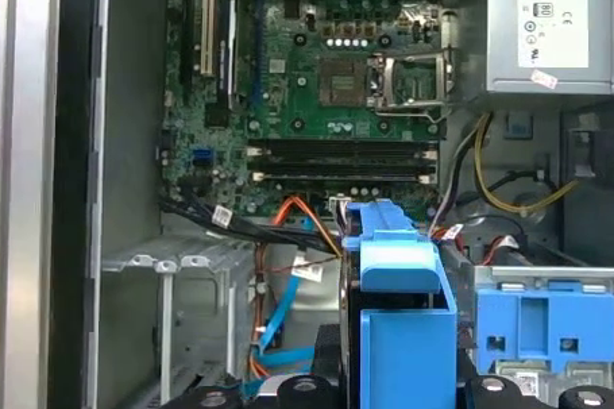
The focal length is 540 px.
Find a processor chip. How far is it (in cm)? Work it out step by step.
Position in the image: (340, 76)
Edges: (341, 105), (343, 59)
Span in pixels = sqrt((343 - 341)**2 + (105 - 59)**2) = 46 px
Real span ~ 4.0 cm
Distance from the camera = focal length * real span / span in pixels = 540 * 4.0 / 46 = 47.0 cm
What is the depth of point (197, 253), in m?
0.36
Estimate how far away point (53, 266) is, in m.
0.31
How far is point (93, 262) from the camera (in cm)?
31.7
